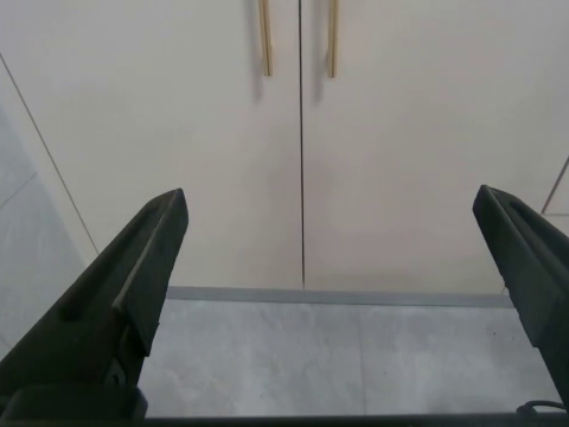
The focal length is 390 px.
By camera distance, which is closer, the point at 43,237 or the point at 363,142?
the point at 363,142

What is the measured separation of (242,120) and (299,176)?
0.121m

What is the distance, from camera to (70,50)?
1.656 ft

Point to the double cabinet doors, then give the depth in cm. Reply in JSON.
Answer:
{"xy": [164, 142], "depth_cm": 58.2}

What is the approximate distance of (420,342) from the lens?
79.1 cm

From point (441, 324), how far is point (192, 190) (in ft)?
1.939

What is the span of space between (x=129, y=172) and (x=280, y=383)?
0.471 metres

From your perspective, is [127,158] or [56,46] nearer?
[56,46]

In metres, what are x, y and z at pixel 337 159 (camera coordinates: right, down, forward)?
(0.078, -0.081, 0.579)

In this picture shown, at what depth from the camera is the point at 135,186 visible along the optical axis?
63.9cm

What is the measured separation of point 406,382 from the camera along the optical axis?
728 millimetres

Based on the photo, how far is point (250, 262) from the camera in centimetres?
73.3

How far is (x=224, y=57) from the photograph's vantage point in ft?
1.623

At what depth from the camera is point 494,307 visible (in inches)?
33.36

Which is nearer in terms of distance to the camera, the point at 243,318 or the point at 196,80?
the point at 196,80

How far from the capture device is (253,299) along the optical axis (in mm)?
881

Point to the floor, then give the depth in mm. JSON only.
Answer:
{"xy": [319, 356], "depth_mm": 777}

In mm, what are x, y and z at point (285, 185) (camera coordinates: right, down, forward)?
(0, -44, 615)

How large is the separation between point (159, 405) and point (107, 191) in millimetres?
399
